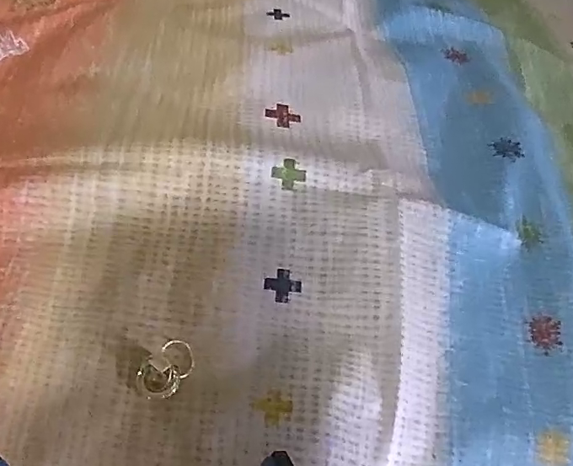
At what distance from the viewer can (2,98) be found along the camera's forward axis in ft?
0.91

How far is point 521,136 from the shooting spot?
0.33 metres

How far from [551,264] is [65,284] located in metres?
0.26

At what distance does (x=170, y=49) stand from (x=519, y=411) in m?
0.29

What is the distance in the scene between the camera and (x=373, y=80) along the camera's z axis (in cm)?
33.0

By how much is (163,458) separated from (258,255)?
0.10 m

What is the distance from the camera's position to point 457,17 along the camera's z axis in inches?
16.64

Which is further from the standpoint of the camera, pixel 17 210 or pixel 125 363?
pixel 17 210

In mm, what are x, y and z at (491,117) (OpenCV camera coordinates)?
(145, -84, 335)

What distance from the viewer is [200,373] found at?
0.655 feet

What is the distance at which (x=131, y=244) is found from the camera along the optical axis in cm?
23.0

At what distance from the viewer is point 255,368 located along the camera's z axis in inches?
8.04

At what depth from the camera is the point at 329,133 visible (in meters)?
0.29

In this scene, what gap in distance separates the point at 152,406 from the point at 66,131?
0.15 metres

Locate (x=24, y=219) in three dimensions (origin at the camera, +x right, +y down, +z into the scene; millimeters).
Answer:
(-123, -10, 226)

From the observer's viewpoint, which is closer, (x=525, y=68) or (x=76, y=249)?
(x=76, y=249)

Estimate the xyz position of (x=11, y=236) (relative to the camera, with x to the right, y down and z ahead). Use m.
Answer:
(-0.130, -0.002, 0.224)

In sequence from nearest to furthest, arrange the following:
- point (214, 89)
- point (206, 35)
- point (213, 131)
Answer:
1. point (213, 131)
2. point (214, 89)
3. point (206, 35)

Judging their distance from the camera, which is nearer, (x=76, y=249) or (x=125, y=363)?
(x=125, y=363)

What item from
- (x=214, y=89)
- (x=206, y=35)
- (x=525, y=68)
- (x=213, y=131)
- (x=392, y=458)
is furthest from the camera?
(x=525, y=68)

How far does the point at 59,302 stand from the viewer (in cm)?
20.8

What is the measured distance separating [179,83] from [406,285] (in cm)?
17.3

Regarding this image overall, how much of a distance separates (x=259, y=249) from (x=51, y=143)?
0.12 m
